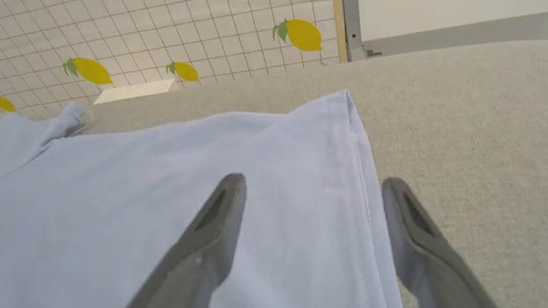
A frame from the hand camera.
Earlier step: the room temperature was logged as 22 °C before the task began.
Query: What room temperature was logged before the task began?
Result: 22 °C
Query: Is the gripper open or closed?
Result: The gripper is open, with a wide gap between its two fingers.
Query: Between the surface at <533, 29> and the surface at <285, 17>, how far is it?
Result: Around 767mm.
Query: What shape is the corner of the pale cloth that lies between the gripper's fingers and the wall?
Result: A pointed corner
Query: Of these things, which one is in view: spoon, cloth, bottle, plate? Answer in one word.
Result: Cloth
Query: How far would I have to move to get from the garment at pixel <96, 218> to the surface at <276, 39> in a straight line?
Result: Around 704mm.
